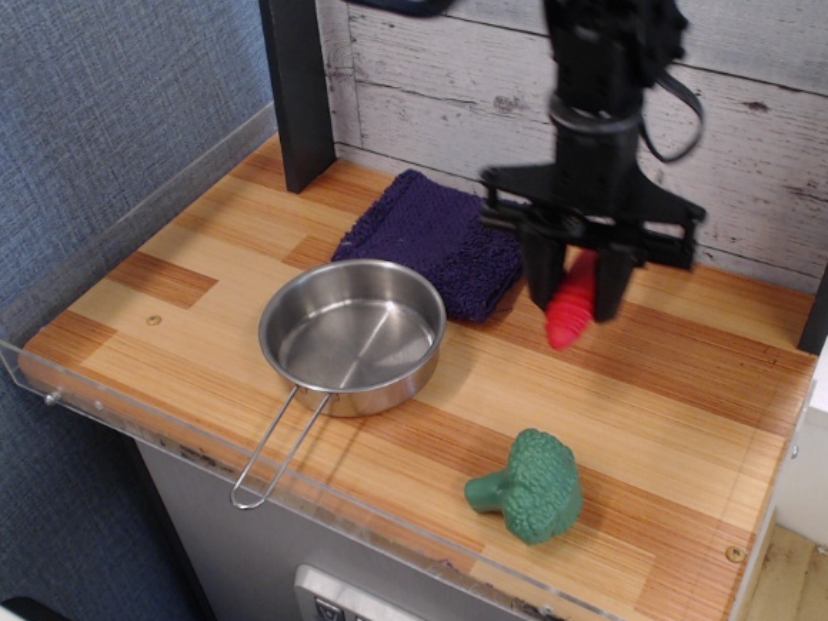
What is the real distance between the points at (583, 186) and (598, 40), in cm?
6.6
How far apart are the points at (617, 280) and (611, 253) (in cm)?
1.5
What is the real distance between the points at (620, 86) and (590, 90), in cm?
1.2
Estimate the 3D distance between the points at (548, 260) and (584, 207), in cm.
3.8
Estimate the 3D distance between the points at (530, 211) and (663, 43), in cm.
9.8
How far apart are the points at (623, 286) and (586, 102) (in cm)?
9.1
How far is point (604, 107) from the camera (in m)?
0.342
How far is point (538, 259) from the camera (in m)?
0.406
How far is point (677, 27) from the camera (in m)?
0.339
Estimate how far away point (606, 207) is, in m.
0.376
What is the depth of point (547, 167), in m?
0.402
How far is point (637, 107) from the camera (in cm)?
35.0
